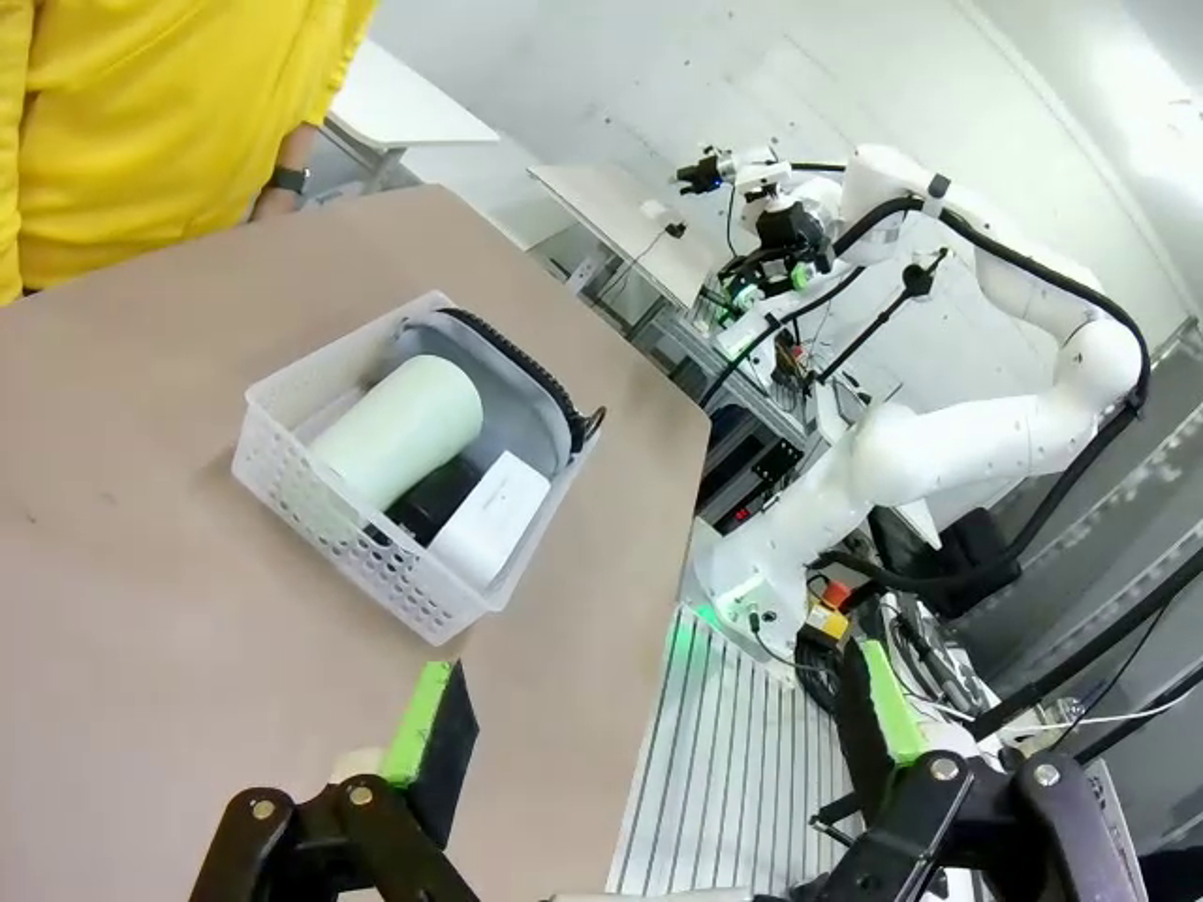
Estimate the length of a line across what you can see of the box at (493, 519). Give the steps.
Actual size ≈ 4.8 cm
Edges: (467, 498), (520, 540)
Size in pixels = √((520 - 467)² + (540 - 498)²) = 68 px
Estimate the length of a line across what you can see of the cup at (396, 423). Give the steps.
Actual size ≈ 7.4 cm
Edges: (369, 393), (435, 467)
Size in pixels = √((435 - 369)² + (467 - 393)²) = 99 px
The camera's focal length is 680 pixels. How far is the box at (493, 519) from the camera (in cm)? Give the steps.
Depth = focal length · actual size / size in pixels = 680 · 4.8 / 68 = 48.0 cm
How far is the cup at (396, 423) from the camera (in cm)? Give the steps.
Depth = focal length · actual size / size in pixels = 680 · 7.4 / 99 = 50.8 cm
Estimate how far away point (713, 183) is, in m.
1.977
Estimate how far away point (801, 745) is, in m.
0.893
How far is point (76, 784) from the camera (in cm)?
23.3
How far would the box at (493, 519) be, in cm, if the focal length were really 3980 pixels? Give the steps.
Depth = focal length · actual size / size in pixels = 3980 · 4.8 / 68 = 280.9 cm
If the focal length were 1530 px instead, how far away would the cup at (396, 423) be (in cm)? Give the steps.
Depth = focal length · actual size / size in pixels = 1530 · 7.4 / 99 = 114.4 cm
